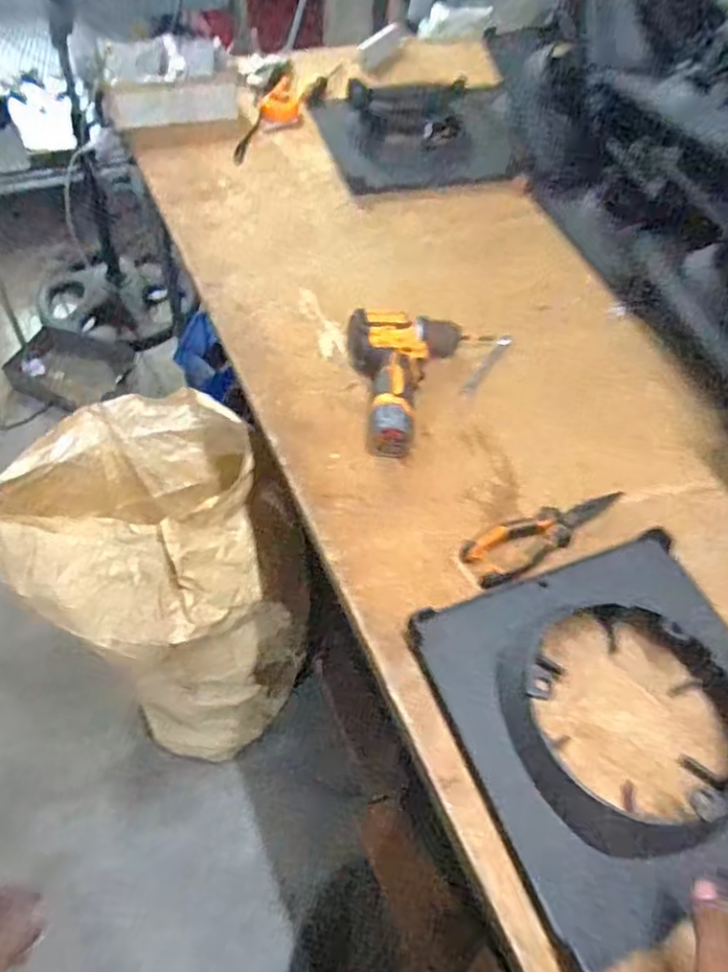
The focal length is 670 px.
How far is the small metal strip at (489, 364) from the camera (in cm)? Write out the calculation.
Edges: (508, 335), (463, 393)
Physical size across the view ~ 9.6 cm
Size in the image = sqrt((508 - 463)**2 + (393 - 335)**2) = 73 px
Distance = focal length * physical size / size in the image = 670 * 9.6 / 73 = 88.1 cm
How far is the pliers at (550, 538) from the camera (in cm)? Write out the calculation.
Edges: (468, 567), (621, 491)
Physical size across the view ~ 18.4 cm
Size in the image = sqrt((621 - 468)**2 + (567 - 491)**2) = 171 px
Distance = focal length * physical size / size in the image = 670 * 18.4 / 171 = 72.1 cm
